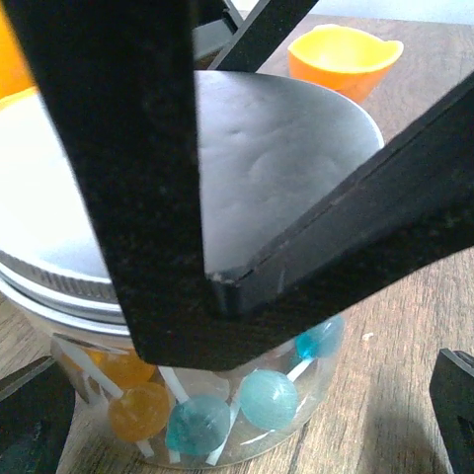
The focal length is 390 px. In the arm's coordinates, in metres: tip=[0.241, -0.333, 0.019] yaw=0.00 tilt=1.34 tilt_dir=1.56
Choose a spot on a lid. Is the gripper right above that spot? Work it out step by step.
Lid: pixel (267, 170)
Spot straight below the gripper: (252, 381)
Error right in the image ≈ 0.002 m
Error up in the image ≈ 0.010 m
Image right, in the arm's axes = (cos(yaw), sin(yaw)) = (cos(0.00), sin(0.00)) = (1.000, 0.000)
Image up, in the arm's axes = (-sin(yaw), cos(yaw)) = (0.000, 1.000)
Move = error right × image right + error up × image up = 0.002 × (1.000, 0.000) + 0.010 × (0.000, 1.000) = (0.002, 0.010) m
New position = tip + move = (0.241, -0.333) + (0.002, 0.010) = (0.243, -0.323) m
Length of the move = √(0.002² + 0.010²) = 0.010 m
Lined up (within 0.02 m)? 0.010 < 0.02, so yes
